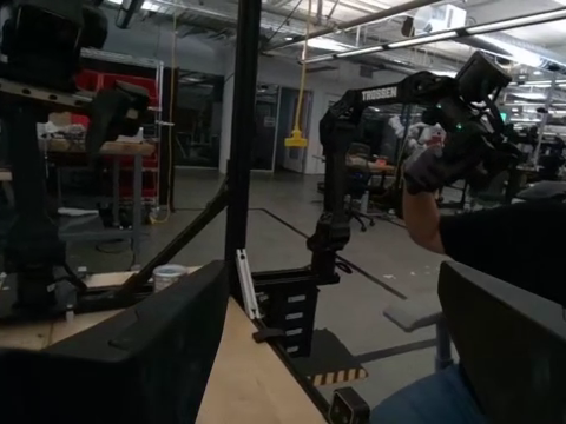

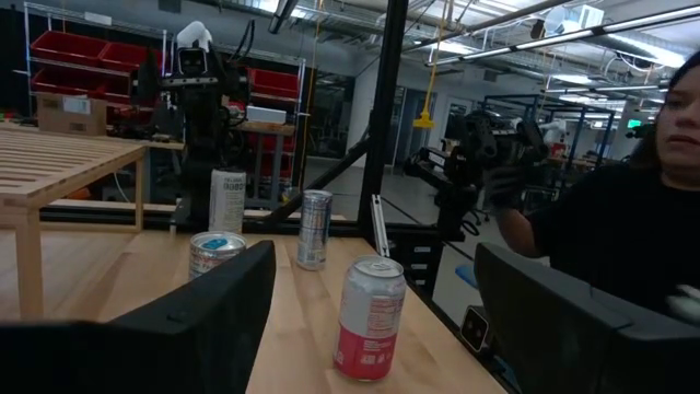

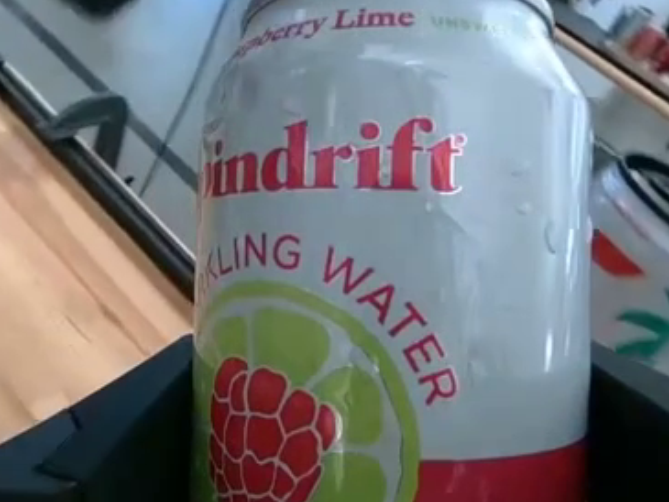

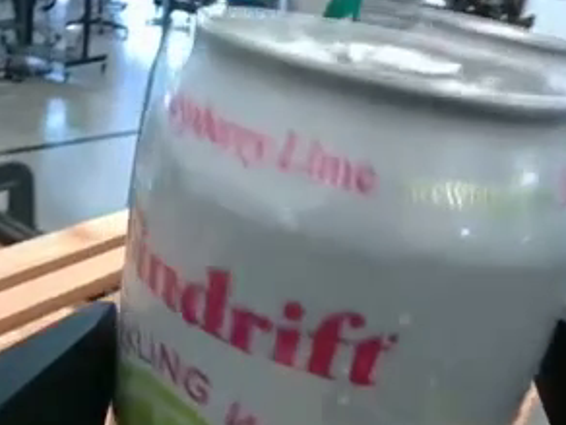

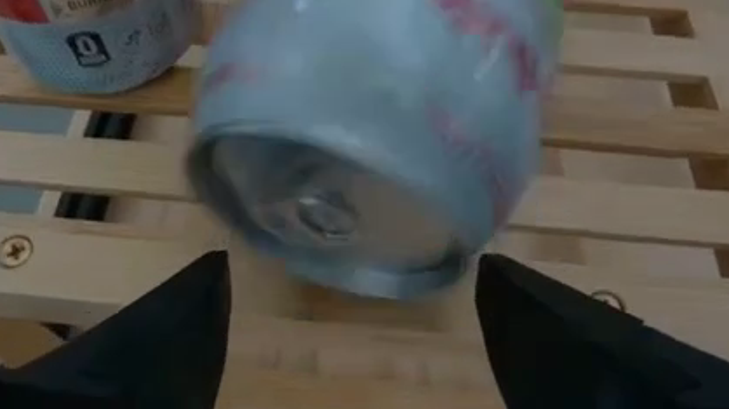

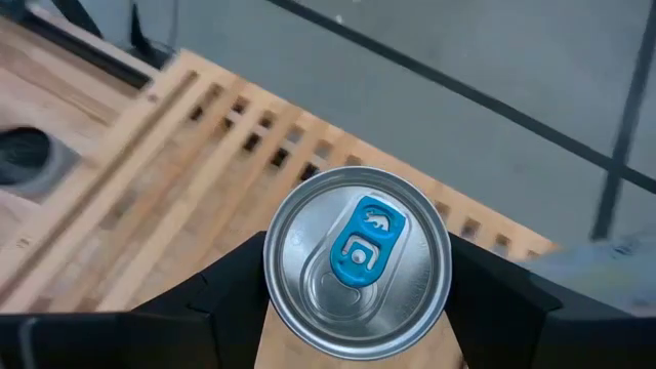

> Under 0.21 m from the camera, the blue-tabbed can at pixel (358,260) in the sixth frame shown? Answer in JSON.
{"estimate": true}
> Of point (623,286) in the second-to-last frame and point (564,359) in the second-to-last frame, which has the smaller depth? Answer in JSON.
{"estimate": "point (564,359) in the second-to-last frame"}
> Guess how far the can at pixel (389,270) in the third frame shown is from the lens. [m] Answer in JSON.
{"estimate_m": 0.08}
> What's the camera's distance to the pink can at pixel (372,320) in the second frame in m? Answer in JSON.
{"estimate_m": 0.35}
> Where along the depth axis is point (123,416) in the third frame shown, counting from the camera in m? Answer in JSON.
{"estimate_m": 0.07}
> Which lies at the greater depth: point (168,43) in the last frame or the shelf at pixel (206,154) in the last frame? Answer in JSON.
{"estimate": "point (168,43) in the last frame"}
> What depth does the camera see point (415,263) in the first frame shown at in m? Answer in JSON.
{"estimate_m": 3.77}
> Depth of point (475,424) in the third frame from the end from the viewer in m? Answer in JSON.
{"estimate_m": 0.08}
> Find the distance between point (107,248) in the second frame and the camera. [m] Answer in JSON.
{"estimate_m": 0.59}
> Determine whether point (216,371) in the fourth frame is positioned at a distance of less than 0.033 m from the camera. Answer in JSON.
{"estimate": false}
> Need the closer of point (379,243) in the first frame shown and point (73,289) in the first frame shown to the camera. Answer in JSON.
{"estimate": "point (73,289) in the first frame shown"}
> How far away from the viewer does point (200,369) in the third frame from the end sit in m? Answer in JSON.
{"estimate_m": 0.08}
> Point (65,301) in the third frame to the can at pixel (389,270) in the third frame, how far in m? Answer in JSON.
{"estimate_m": 0.43}
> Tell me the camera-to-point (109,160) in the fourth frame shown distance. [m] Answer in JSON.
{"estimate_m": 3.17}
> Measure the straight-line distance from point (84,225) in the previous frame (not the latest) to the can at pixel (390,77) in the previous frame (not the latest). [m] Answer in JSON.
{"estimate_m": 0.09}
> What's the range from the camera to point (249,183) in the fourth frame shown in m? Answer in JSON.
{"estimate_m": 0.07}
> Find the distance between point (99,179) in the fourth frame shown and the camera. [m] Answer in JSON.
{"estimate_m": 2.92}
